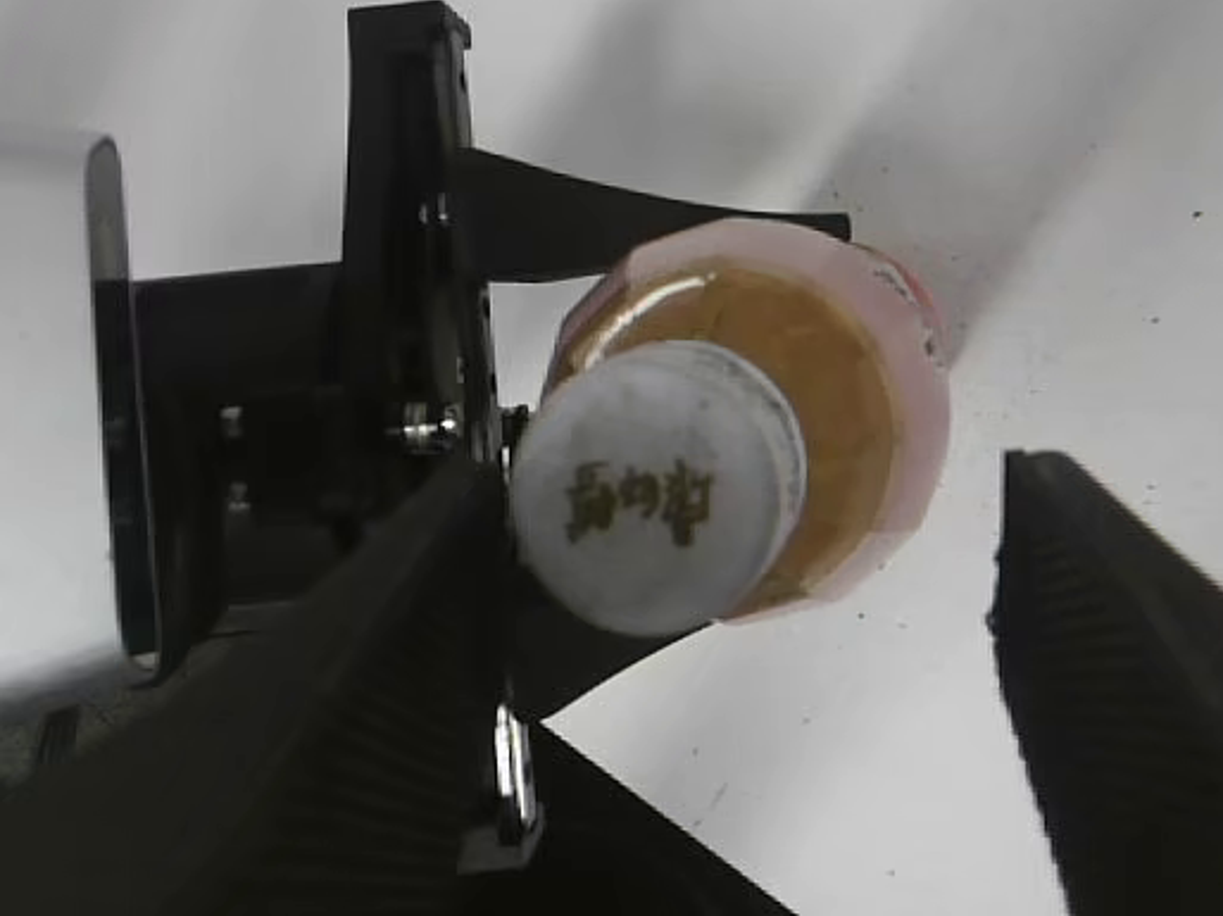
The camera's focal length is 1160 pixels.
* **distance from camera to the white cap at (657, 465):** 11.6 cm
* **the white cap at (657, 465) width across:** 2.8 cm
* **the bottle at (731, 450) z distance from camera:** 11.7 cm
